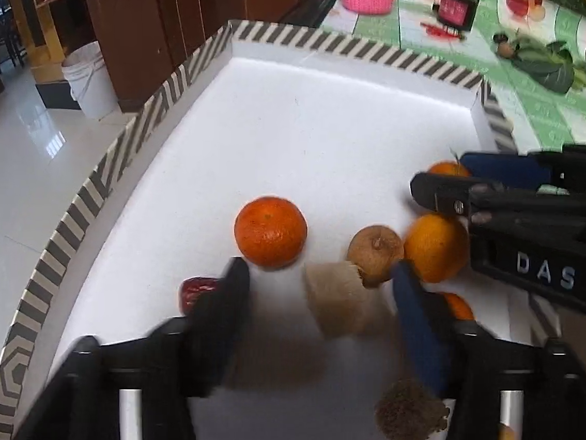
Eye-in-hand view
| true distance the brown round fruit near (374, 251) to the pale cut chunk near (339, 302) (cm) | 2.9 |
| width across the mandarin (cm) | 3.3 |
| the brown round fruit observed depth (cm) | 13.3 |
